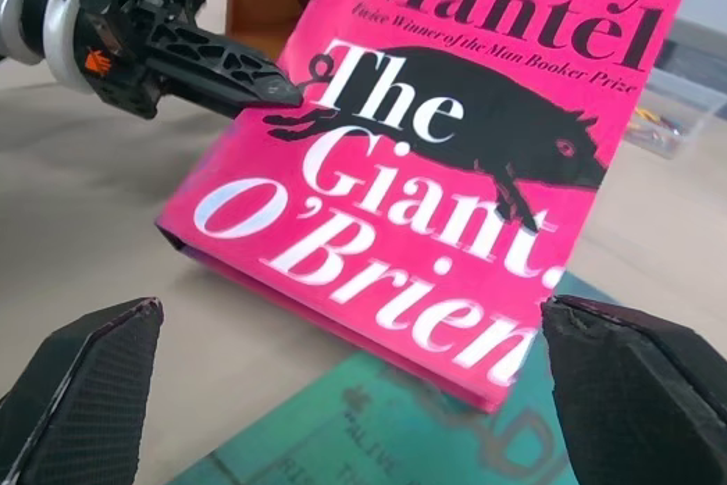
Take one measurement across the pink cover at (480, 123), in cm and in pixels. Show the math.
True size ≈ 15.4 cm
Opposite edges: (295, 31), (600, 183)
Size in the image = sqrt((600 - 295)^2 + (183 - 31)^2) = 341 px
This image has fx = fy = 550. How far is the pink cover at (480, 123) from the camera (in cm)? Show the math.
Distance from the camera = focal length * true size / size in the image = 550 * 15.4 / 341 = 24.8 cm
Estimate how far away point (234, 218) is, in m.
0.229
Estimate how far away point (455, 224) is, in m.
0.218
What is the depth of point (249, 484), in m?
0.189
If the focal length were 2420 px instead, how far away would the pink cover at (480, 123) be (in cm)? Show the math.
Distance from the camera = focal length * true size / size in the image = 2420 * 15.4 / 341 = 109.3 cm
